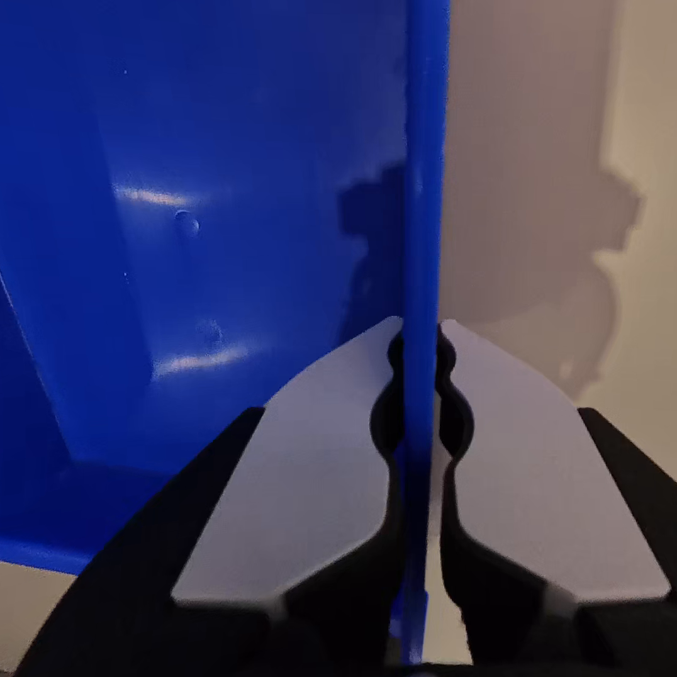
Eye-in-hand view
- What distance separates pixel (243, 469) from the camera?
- 8.6 cm
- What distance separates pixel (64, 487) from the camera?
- 27.0 cm
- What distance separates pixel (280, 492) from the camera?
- 8.1 cm
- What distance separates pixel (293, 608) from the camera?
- 6.5 cm
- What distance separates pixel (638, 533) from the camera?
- 6.4 cm
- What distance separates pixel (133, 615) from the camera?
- 6.7 cm
